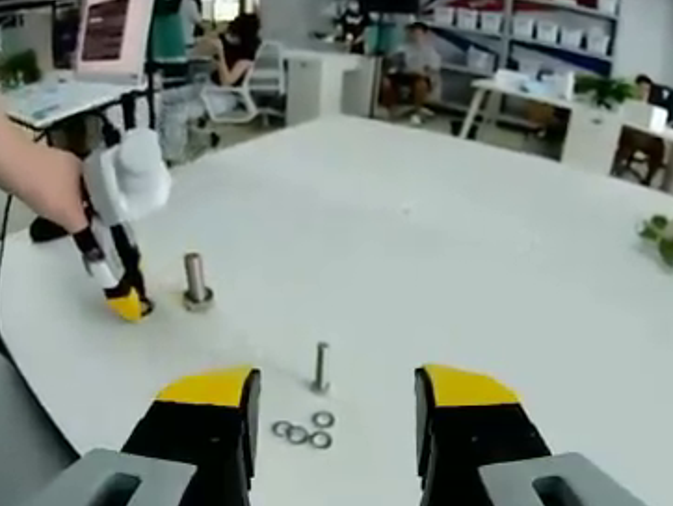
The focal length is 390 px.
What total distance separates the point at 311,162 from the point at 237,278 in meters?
0.43

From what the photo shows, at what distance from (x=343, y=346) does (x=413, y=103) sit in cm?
428.6

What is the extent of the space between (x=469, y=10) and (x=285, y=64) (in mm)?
2762

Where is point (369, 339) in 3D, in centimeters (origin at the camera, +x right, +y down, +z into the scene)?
(3.4, 8.9, 39.8)

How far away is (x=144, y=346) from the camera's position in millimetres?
356

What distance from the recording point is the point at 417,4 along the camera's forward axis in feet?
11.21

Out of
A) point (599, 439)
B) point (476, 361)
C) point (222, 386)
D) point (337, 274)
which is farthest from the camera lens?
point (337, 274)

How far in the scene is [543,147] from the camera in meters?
3.45

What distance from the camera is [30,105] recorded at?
23.49 inches

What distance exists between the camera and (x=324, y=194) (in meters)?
0.70

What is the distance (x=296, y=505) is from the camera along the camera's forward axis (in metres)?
0.24

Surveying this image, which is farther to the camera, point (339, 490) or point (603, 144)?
point (603, 144)

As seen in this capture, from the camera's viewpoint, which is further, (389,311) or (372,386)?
(389,311)

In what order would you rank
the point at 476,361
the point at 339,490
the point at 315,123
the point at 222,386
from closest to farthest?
the point at 222,386, the point at 339,490, the point at 476,361, the point at 315,123

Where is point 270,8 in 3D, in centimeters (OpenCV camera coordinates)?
(-108.3, -402.1, 554.6)

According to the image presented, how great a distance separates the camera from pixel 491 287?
48.5cm

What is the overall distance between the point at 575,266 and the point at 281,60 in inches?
141.46

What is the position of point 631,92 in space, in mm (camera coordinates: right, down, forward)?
(2314, -1131, 2224)

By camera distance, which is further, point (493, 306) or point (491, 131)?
point (491, 131)

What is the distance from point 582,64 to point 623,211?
4.46 m

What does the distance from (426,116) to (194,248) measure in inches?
173.30

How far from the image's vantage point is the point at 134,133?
0.931ft

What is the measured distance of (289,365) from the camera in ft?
1.19
